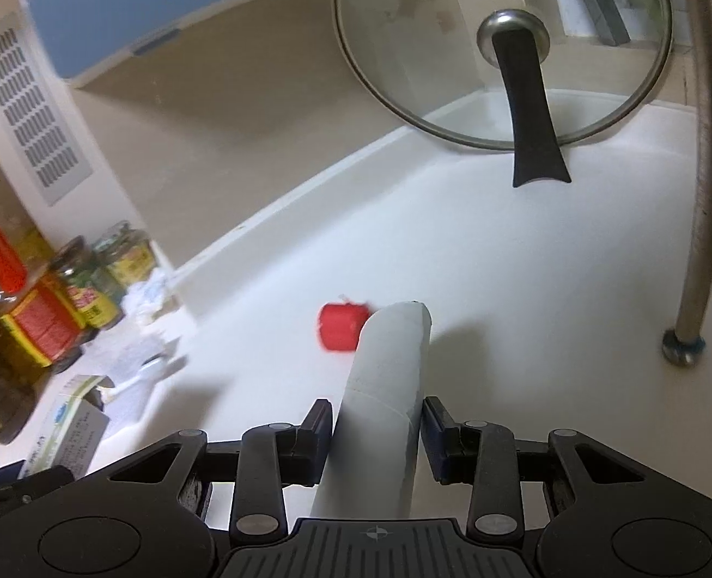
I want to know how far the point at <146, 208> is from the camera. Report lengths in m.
Approx. 0.332 m.

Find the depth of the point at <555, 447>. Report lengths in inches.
Approx. 3.0 in.

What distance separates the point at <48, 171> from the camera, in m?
Approx. 0.422 m.

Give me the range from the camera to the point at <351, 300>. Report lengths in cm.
Approx. 32.7 cm.

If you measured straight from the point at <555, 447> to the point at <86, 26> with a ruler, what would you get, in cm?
Approx. 33.9 cm.

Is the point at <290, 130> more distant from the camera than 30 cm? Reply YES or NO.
YES.

